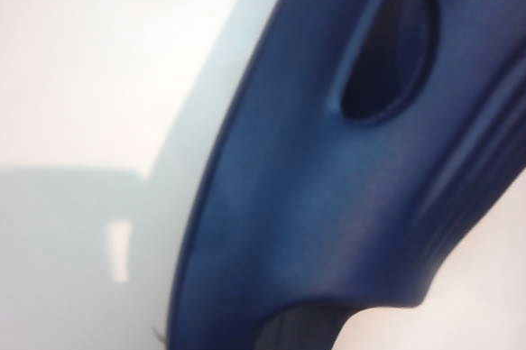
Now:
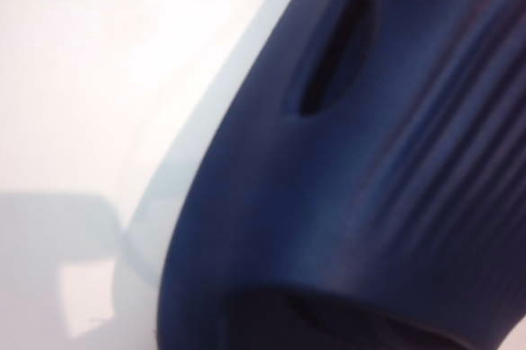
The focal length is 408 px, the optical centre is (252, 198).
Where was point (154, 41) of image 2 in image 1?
[207, 2]
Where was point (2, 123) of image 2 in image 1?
[75, 23]
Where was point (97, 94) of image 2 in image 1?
[150, 27]
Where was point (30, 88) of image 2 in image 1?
[104, 6]
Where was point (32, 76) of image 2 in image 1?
out of view
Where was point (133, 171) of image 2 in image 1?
[153, 93]
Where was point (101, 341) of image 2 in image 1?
[80, 208]
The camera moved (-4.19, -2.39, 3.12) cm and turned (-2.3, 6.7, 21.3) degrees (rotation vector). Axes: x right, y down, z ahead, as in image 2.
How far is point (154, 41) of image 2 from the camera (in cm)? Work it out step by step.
Same point in image 1: (207, 2)
Lens distortion: small
With the camera's turn undone = (207, 2) rotated by (2.3, -6.7, -21.3) degrees = (82, 16)
Disparity in x = 82 - 154 = -72 px
Pixels from centre = 82 - 252 = -170 px
Depth = (focal length * move right - pixels from centre * move ahead) / disparity = (408 * (-4.19) - (-170) * 3.12) / (-72) = (-1709.52 - (-530.4)) / (-72) = -1179.12 / (-72) = 16.4 cm
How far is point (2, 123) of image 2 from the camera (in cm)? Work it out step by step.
Same point in image 1: (75, 23)
Lens distortion: small
With the camera's turn undone = (75, 23) rotated by (2.3, -6.7, -21.3) degrees = (-48, 83)
Disparity in x = -48 - 2 = -50 px
Pixels from centre = -48 - 252 = -300 px
Depth = (focal length * move right - pixels from centre * move ahead) / disparity = (408 * (-4.19) - (-300) * 3.12) / (-50) = (-1709.52 - (-936)) / (-50) = -773.52 / (-50) = 15.5 cm
